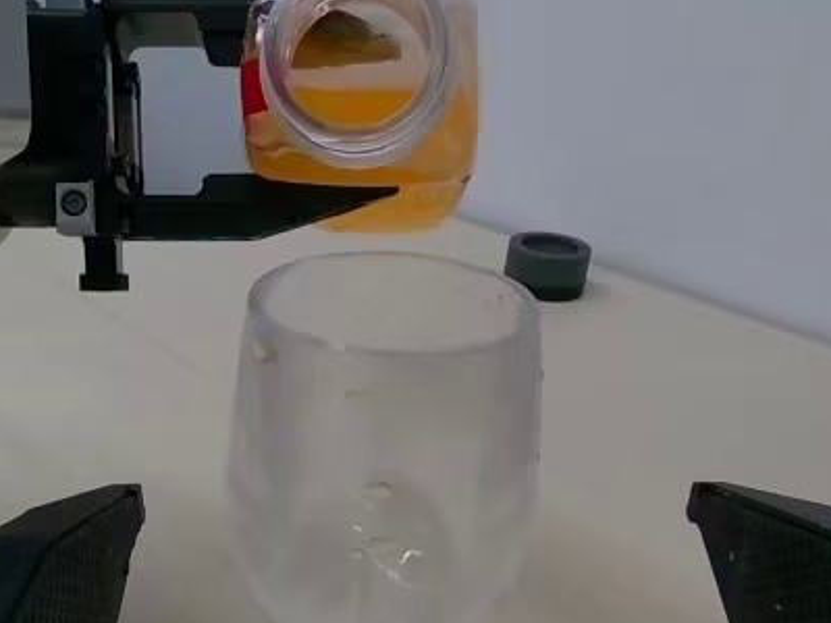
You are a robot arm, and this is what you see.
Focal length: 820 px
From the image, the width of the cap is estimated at 6.0 cm.
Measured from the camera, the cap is 60.8 cm away.
